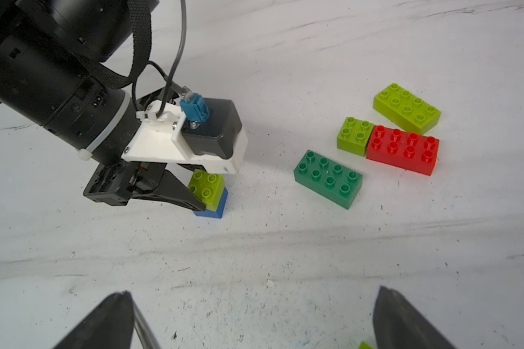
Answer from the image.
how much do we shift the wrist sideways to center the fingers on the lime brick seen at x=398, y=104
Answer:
Right: 0.166 m
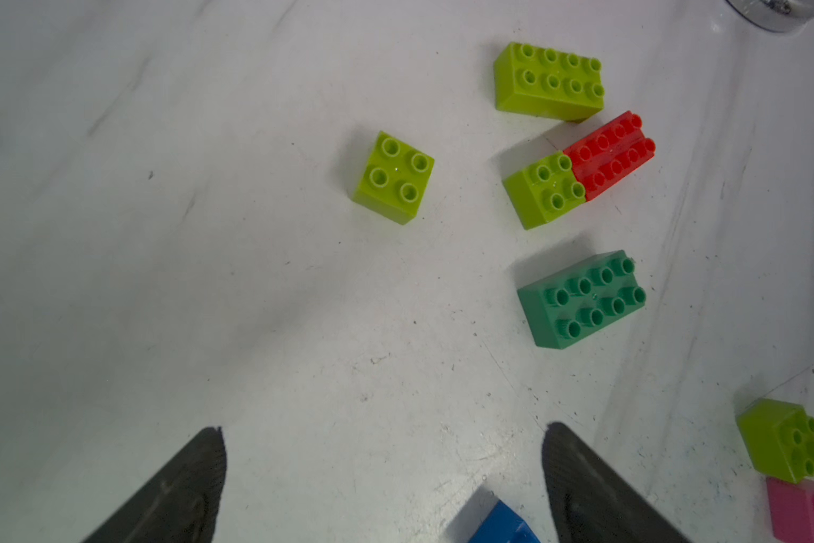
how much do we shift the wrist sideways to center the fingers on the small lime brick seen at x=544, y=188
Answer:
Right: 0.093 m
